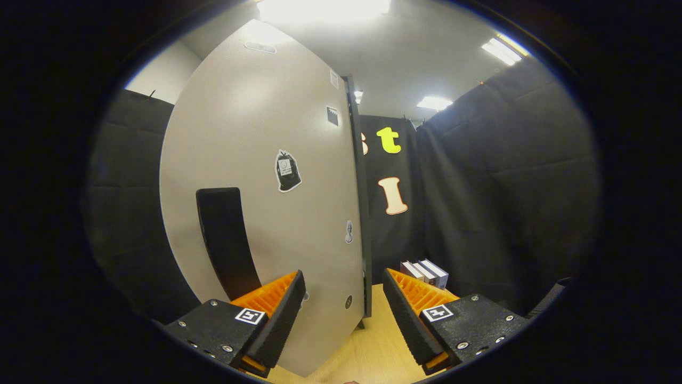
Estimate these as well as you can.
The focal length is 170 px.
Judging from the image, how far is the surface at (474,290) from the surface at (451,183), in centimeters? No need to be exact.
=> Roughly 78 cm in a straight line.
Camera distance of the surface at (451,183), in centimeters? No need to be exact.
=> Roughly 96 cm from the viewpoint.
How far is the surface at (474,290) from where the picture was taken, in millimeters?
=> Roughly 641 mm from the viewpoint.
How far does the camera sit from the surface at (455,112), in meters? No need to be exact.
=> The depth is 0.83 m.
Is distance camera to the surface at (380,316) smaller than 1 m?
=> yes
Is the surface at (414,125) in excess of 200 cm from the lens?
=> no
